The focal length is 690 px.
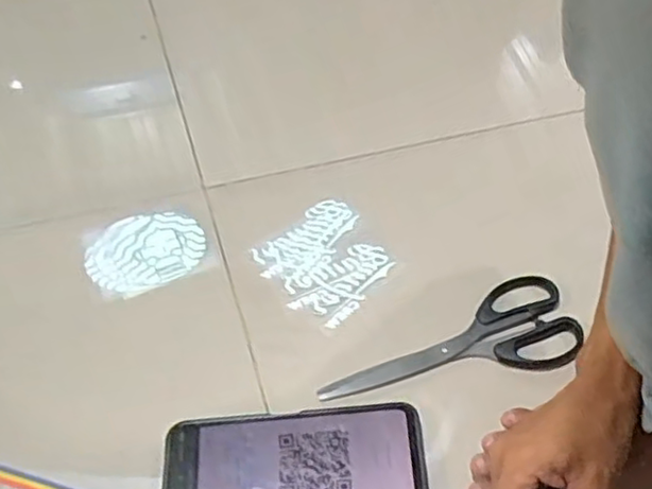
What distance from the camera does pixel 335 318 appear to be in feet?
1.79

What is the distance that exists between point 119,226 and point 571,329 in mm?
379

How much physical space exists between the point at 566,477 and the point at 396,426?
133 millimetres

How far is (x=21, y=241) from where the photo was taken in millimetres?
633

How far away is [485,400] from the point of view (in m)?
0.49

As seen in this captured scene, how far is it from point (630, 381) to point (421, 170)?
309 mm

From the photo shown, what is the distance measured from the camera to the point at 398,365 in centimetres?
51.0

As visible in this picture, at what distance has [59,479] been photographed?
0.49 metres

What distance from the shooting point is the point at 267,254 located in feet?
1.94

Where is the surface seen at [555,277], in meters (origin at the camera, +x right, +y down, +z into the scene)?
(0.188, 0.027, 0.541)

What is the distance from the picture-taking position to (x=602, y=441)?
36.1 centimetres

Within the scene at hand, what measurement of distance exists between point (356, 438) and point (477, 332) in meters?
0.13

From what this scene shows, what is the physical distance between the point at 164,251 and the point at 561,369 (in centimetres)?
33.0

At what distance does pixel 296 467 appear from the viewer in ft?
1.50

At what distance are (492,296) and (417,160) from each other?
0.528ft

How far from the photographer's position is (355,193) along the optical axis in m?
0.62

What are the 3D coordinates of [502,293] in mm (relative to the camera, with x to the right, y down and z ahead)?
(144, 40, 541)

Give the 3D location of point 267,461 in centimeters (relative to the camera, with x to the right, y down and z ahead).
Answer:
(-3.7, 14.7, 46.4)
